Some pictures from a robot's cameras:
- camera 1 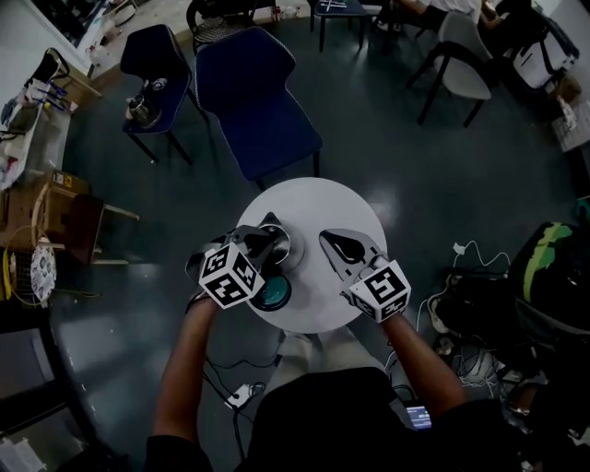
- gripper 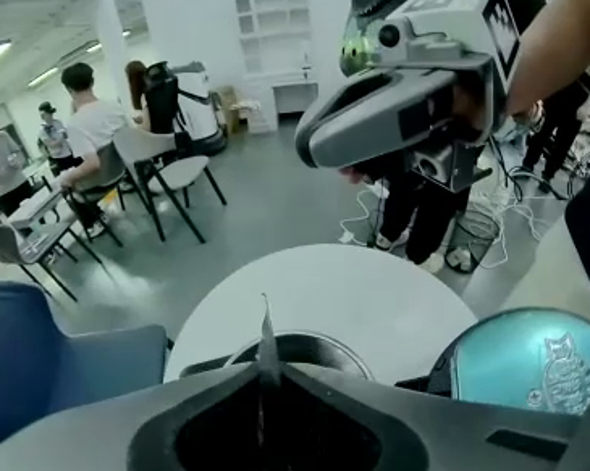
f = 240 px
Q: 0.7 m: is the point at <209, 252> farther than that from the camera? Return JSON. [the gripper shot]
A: {"value": true}
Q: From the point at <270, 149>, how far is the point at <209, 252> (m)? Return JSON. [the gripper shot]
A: {"value_m": 1.82}
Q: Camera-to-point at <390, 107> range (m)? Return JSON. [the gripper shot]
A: {"value_m": 0.12}
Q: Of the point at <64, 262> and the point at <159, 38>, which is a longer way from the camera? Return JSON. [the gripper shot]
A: {"value": "point at <159, 38>"}
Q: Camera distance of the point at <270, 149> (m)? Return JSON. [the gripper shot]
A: {"value_m": 2.97}
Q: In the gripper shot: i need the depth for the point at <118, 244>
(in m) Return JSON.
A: {"value_m": 1.74}
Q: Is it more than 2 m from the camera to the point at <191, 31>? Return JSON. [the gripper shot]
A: {"value": true}
